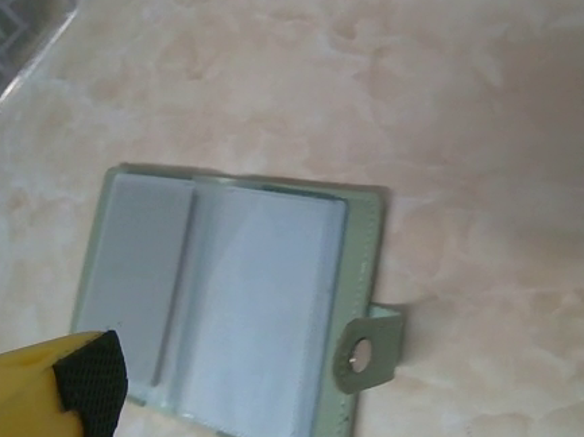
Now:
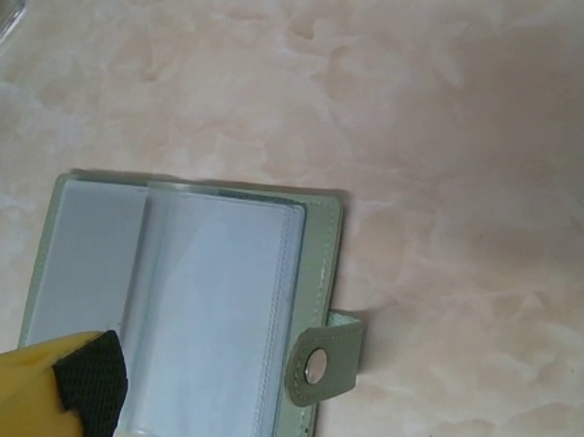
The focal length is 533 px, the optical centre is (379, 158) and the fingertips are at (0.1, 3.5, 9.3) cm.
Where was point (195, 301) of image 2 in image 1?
[239, 292]
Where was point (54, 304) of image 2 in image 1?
[105, 291]
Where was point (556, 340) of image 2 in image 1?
out of view
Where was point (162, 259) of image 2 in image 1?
[207, 251]
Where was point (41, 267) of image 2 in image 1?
[92, 256]
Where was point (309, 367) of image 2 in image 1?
[355, 356]
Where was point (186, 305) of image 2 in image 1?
[231, 295]
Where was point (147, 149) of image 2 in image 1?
[193, 144]
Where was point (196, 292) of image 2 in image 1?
[240, 283]
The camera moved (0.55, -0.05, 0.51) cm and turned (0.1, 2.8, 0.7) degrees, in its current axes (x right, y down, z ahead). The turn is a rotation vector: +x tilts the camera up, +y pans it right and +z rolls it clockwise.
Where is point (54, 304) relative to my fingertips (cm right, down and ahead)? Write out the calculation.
Same point in image 1: (105, 291)
Lens distortion: small
Corrected for the turn = (105, 291) rotated by (-0.1, -2.8, -0.7) degrees = (73, 299)
Parallax in x = 73 − 54 = 19 px
Pixels from centre = 73 − 379 = -306 px
Depth = (focal length × move right − pixels from centre × move ahead) / parallax = (533 × 0.55 − (-306) × 0.51) / 19 = (293.15 − (-156.06)) / 19 = 449.21 / 19 = 23.6 cm
Right of the camera ≈ -14.6 cm
Down from the camera ≈ 6.6 cm
Offset = (right, down, depth) − fingertips = (-14.6, 6.6, 23.6) − (0.1, 3.5, 9.3) = (-14.7, 3.1, 14.3) cm
Is that point where the fingertips would close? no
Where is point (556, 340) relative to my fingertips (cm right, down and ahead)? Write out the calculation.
Same point in image 1: out of view, so can't triangulate
Estimated depth ≈ 16.3 cm
Right of the camera = (x − centre x) × depth / focal length = (556 − 379) × 16.3 / 533 = 5.4 cm
Down from the camera = (y − centre y) × depth / focal length = (340 − 158) × 16.3 / 533 = 5.6 cm
Offset = (right, down, depth) − fingertips = (5.4, 5.6, 16.3) − (0.1, 3.5, 9.3) = (5.3, 2.1, 7.0) cm
Is that point where the fingertips would close? no
